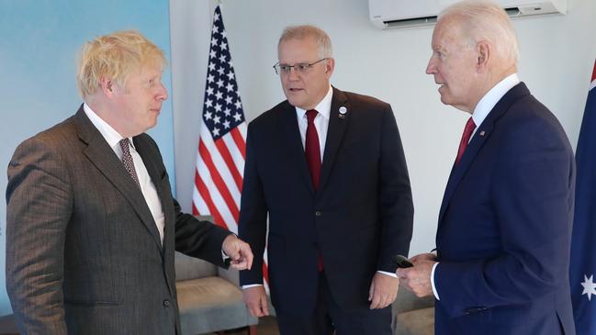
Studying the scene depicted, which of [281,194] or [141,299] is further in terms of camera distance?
[281,194]

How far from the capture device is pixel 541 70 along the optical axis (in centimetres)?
367

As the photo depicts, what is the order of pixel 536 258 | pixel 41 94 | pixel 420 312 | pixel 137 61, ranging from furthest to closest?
1. pixel 41 94
2. pixel 420 312
3. pixel 137 61
4. pixel 536 258

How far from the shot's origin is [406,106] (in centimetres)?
423

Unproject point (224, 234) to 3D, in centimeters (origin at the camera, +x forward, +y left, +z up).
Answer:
(225, 26, -24)

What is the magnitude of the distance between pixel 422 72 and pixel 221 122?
153 centimetres

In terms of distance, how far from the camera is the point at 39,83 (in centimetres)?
429

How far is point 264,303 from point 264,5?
2.87 m

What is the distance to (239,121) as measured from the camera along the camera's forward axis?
4.71 metres

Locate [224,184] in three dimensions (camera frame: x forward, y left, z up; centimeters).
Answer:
(475, 55, -12)

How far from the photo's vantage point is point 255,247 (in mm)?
2646

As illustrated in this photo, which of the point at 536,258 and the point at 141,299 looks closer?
the point at 536,258

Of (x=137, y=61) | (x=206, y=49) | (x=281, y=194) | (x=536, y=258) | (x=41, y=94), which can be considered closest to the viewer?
(x=536, y=258)

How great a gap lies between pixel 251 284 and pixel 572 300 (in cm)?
171

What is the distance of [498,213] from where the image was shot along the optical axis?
1.59m

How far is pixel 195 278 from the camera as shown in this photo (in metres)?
4.64

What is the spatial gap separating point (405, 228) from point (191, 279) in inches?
101

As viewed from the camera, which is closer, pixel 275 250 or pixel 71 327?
pixel 71 327

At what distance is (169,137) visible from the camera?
16.0 ft

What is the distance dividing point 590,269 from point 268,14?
2.90 meters

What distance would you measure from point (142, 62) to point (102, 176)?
1.15 ft

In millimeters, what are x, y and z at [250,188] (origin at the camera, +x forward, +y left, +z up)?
(2617, 197, -87)

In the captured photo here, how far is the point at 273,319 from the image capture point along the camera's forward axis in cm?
493
